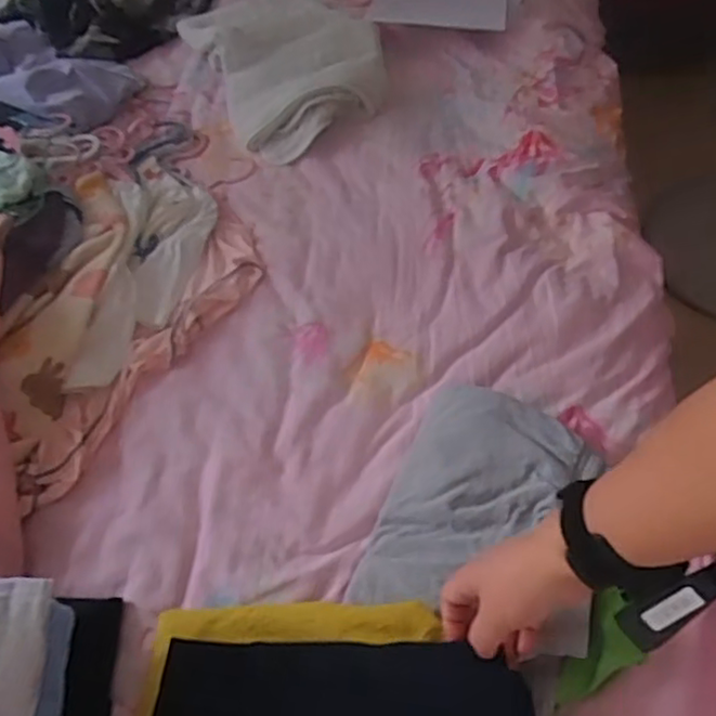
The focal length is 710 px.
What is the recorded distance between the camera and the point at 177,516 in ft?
2.22

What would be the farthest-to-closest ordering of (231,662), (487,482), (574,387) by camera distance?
(574,387)
(487,482)
(231,662)

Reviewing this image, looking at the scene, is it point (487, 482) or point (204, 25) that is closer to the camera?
point (487, 482)

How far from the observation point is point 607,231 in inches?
33.35

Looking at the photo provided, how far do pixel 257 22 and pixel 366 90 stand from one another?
8.37 inches

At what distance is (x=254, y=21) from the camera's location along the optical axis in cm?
105.4

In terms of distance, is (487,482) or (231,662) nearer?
(231,662)

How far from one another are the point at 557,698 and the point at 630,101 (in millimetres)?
1640

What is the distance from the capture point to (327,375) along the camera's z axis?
75.0cm

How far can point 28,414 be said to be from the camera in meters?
0.73

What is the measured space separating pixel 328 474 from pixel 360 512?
1.92 inches

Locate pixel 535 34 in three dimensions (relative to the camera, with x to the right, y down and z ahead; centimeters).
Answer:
(25.6, -46.6, 102.1)

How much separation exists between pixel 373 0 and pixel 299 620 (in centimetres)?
94.5

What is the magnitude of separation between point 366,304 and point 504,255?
17.8 centimetres

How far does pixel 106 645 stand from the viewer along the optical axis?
0.60 meters

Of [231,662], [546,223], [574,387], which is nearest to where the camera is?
[231,662]

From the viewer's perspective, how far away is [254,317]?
2.644ft

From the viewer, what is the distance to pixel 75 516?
2.231ft

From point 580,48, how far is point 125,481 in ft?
2.76

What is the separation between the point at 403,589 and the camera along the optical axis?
592 mm

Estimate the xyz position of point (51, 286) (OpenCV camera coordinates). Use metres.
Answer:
(-0.335, -0.078, 0.782)

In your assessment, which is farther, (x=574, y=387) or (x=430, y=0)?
(x=430, y=0)

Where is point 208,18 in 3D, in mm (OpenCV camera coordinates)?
(-216, -491, 1036)
